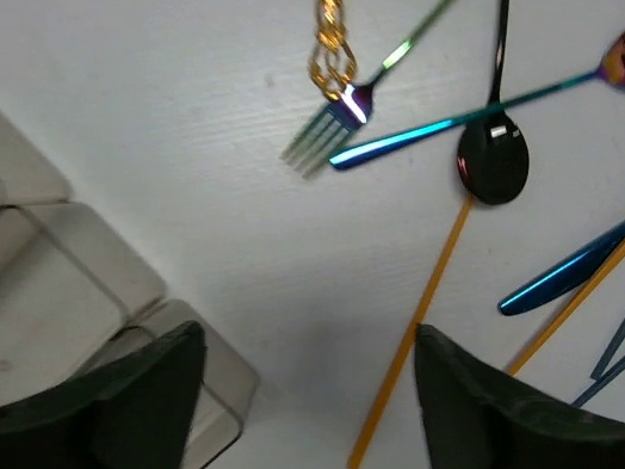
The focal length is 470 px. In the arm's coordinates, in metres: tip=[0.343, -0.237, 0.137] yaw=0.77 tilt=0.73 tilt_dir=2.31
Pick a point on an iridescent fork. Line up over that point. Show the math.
Iridescent fork: at (341, 117)
Spot straight below the gripper: (311, 274)
Gap right in the picture ≈ 0.018 m
Gap up in the picture ≈ 0.089 m
Picture right, in the arm's axes = (cos(yaw), sin(yaw)) = (cos(0.77), sin(0.77)) = (0.718, 0.696)
Picture up, in the arm's axes = (-sin(yaw), cos(yaw)) = (-0.696, 0.718)
Move = gap right × picture right + gap up × picture up = 0.018 × (0.718, 0.696) + 0.089 × (-0.696, 0.718) = (-0.049, 0.076) m
Target = tip + move = (0.343, -0.237) + (-0.049, 0.076) = (0.294, -0.161) m
Length of the move = √((-0.049)² + 0.076²) = 0.090 m
Lined up before moving (within 0.02 m)? 0.090 ≥ 0.02, so no
